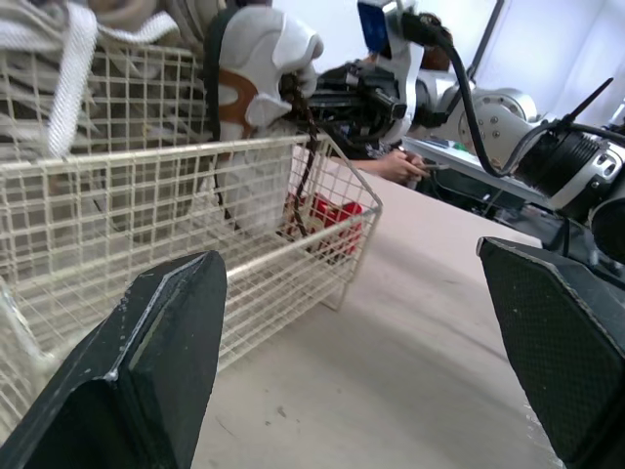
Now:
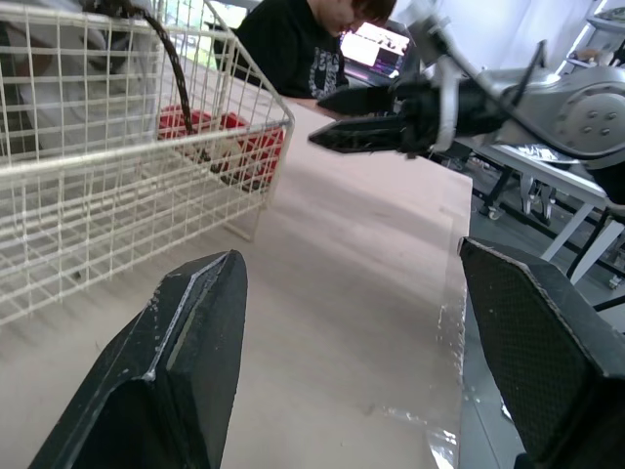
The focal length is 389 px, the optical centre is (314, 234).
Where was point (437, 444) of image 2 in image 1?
out of view
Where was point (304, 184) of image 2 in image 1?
[377, 253]
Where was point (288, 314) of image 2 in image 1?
[382, 386]
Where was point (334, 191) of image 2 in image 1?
[405, 260]
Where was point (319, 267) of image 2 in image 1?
[403, 338]
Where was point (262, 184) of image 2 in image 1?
[347, 258]
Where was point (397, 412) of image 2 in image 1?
out of view
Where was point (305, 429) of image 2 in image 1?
out of view
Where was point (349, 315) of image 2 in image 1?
[437, 387]
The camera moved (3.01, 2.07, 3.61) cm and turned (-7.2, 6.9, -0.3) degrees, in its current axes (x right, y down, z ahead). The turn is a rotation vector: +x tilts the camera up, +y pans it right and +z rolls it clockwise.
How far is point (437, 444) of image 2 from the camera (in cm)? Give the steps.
In image 1: out of view, so can't triangulate
Depth by eye ≈ 20.4 cm
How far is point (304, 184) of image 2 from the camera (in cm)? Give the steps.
In image 1: (377, 253)
Lens distortion: small
Corrected for the turn = (377, 253) rotated by (7.2, -6.9, 0.3) degrees = (330, 204)
Disparity in x = 330 - 304 = 26 px
Pixels from centre = 330 - 314 = 16 px
Depth = (focal length · move right - pixels from centre · move ahead) / disparity = (389 · 3.01 - 16 · 3.61) / 26 = (1170.89 - 57.76) / 26 = 1113.13 / 26 = 42.8 cm
